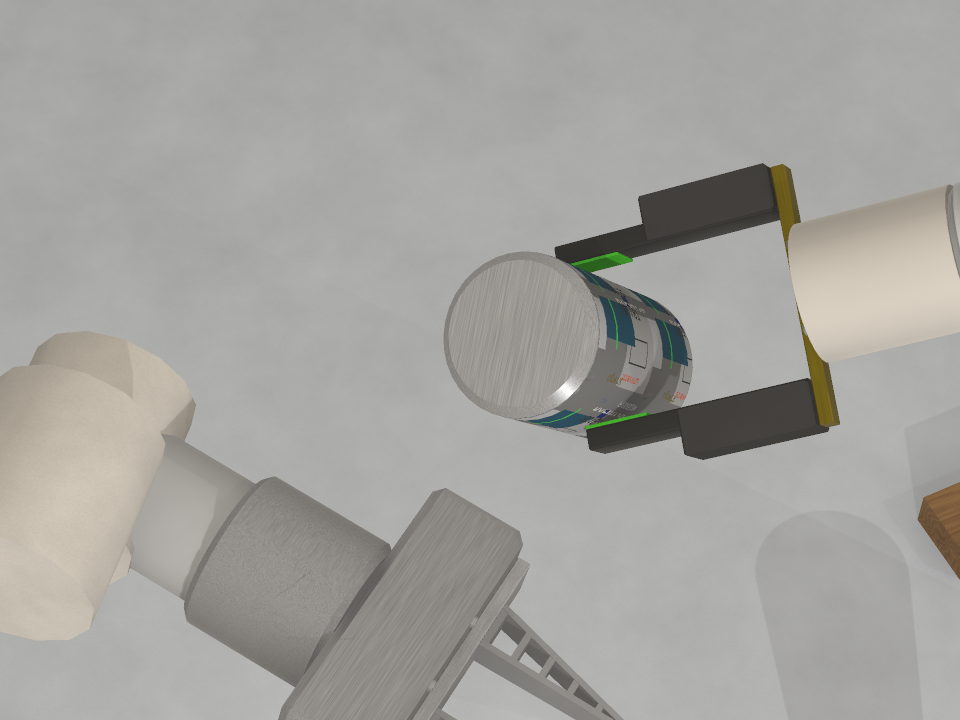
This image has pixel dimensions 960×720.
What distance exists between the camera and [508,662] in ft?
3.352

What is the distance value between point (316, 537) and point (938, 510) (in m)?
0.434

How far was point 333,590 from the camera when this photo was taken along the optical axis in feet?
3.264

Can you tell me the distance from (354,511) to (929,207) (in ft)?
1.484

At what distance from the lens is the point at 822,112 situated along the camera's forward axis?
1513 mm

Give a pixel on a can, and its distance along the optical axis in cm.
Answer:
[562, 345], 99.2 cm

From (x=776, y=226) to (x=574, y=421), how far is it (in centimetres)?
46.5

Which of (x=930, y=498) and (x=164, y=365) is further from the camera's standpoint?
(x=930, y=498)

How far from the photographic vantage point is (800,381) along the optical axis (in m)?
1.004

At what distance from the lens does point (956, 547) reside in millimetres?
1308

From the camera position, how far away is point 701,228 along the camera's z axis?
1.030 m

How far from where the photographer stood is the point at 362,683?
3.221ft

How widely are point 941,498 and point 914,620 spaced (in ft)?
0.218

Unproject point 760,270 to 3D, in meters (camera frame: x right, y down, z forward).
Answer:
(0.158, -0.050, 1.440)

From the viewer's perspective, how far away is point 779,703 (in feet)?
4.177

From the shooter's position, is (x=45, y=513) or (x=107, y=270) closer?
(x=45, y=513)

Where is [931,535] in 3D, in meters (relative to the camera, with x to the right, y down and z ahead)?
(0.235, 0.091, 1.331)

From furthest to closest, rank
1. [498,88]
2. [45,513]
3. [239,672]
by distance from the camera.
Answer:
[498,88] > [239,672] > [45,513]
